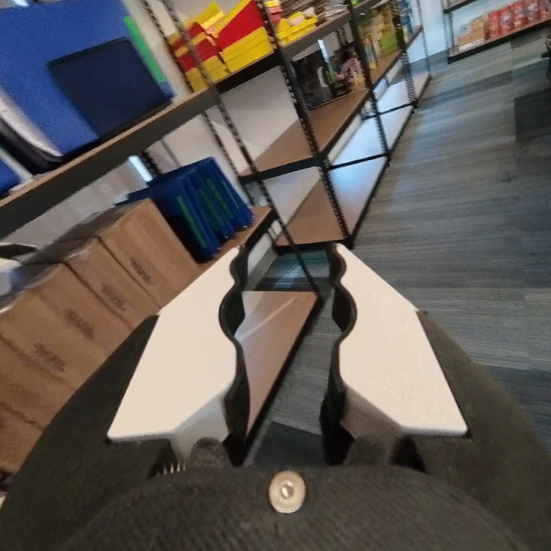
Could you figure out which of the surface at (413, 109) and the surface at (486, 205) is farther away?
the surface at (413, 109)
12 ft — is the surface at (334, 328) closer than that to the camera?
yes
From the camera's viewpoint, is the surface at (300, 427) closer in than the surface at (550, 480)?
no
Depth-wise, the surface at (355, 42) or the surface at (523, 31): which comes first?
the surface at (355, 42)
